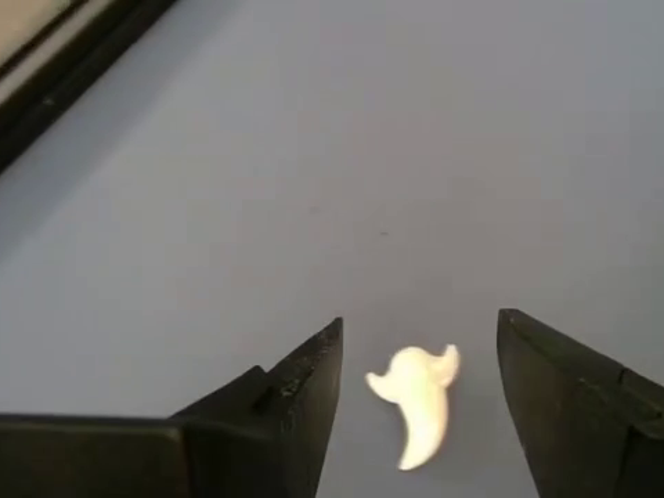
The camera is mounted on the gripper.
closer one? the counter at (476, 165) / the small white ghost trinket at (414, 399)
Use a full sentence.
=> Of the counter at (476, 165) and the small white ghost trinket at (414, 399), the lower depth value goes to the small white ghost trinket.
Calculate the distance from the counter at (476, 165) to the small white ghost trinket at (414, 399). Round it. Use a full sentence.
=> The estimated distance from the small white ghost trinket at (414, 399) to the counter at (476, 165) is 8 cm.
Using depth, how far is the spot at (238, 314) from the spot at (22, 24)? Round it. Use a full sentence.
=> Taking depth into account, the spot at (238, 314) and the spot at (22, 24) are 15 cm apart.
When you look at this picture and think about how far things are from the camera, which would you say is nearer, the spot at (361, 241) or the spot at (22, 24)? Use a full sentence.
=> The nearer to the camera, of the spot at (361, 241) and the spot at (22, 24), is the spot at (361, 241).
